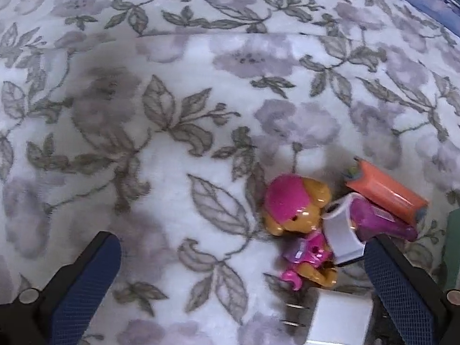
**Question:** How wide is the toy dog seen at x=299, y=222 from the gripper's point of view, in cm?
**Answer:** 3.8 centimetres.

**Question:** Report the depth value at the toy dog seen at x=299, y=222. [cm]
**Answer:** 17.3 centimetres.

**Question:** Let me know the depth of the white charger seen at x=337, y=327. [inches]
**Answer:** 5.9 inches.

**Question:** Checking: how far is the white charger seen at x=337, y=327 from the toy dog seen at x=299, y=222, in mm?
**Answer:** 74 millimetres.

